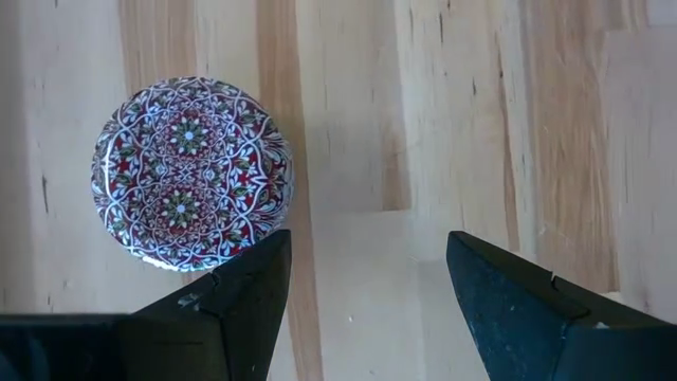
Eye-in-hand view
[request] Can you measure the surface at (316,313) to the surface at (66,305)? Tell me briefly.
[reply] About 10.3 cm apart.
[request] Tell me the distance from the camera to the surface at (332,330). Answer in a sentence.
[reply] I'd say 14.3 cm.
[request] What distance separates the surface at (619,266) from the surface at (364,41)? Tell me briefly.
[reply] Best guess: 15.0 cm.
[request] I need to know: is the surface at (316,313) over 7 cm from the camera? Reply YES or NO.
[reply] YES
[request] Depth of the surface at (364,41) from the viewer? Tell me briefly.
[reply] Depth: 15.0 cm.
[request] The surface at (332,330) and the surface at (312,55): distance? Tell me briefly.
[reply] About 11.8 cm apart.
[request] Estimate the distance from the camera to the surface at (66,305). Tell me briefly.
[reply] Estimated at 13.9 cm.
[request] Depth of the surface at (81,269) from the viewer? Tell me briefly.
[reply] Depth: 14.0 cm.
